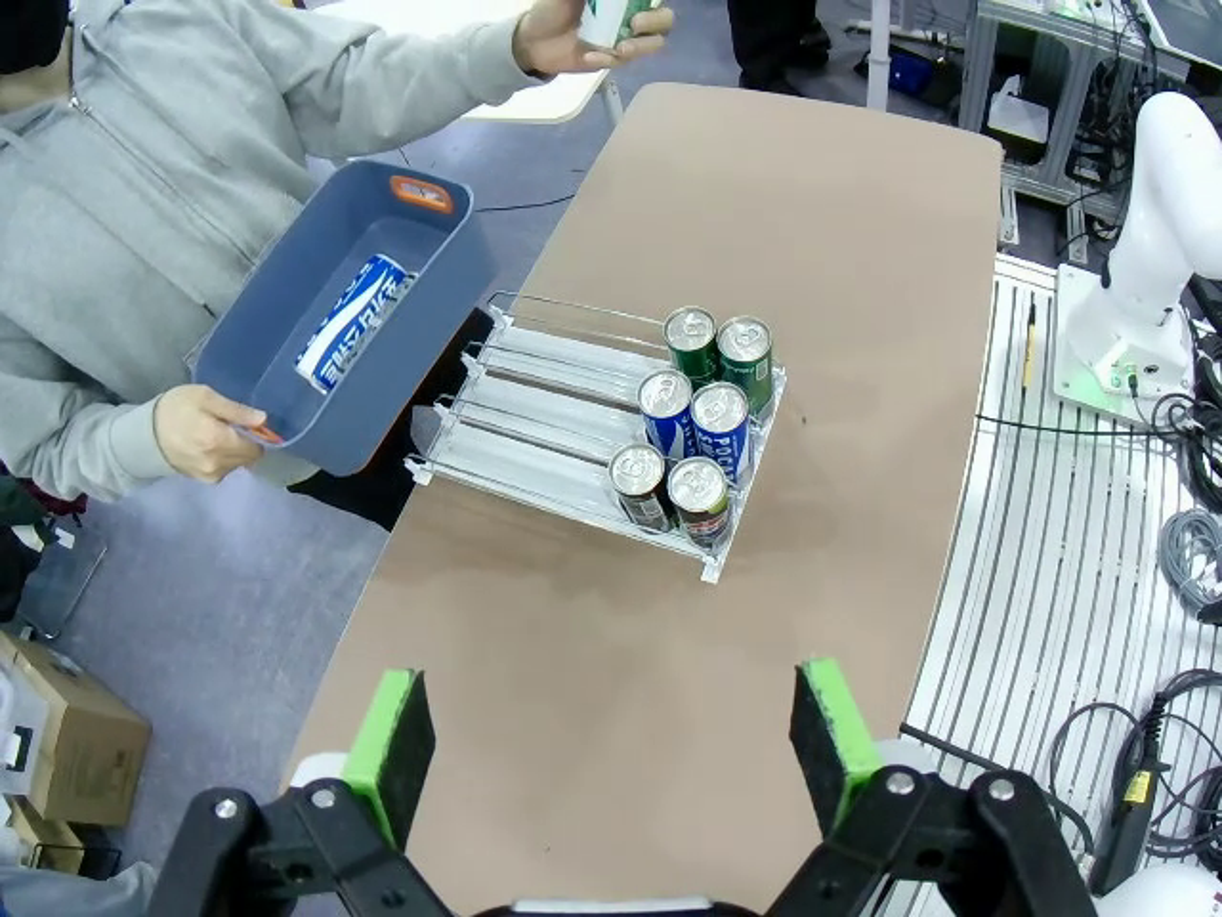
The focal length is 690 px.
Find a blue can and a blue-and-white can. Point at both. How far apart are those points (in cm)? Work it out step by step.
Blue can: at (384, 281), depth ≈ 68.6 cm
Blue-and-white can: at (718, 405), depth ≈ 60.4 cm
Gap across the image ≈ 36.5 cm
Depth gap = 68.6 - 60.4 = 8.2 cm
Distance = sqrt(gap across the image^2 + depth gap^2) = sqrt(36.5^2 + 8.2^2) = 37.4 cm
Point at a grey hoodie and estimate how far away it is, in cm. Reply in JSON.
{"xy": [149, 186], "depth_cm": 53.4}
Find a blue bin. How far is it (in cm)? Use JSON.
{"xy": [375, 209], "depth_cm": 73.2}
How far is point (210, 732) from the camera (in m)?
1.656
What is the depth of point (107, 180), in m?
0.498
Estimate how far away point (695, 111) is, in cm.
99.3
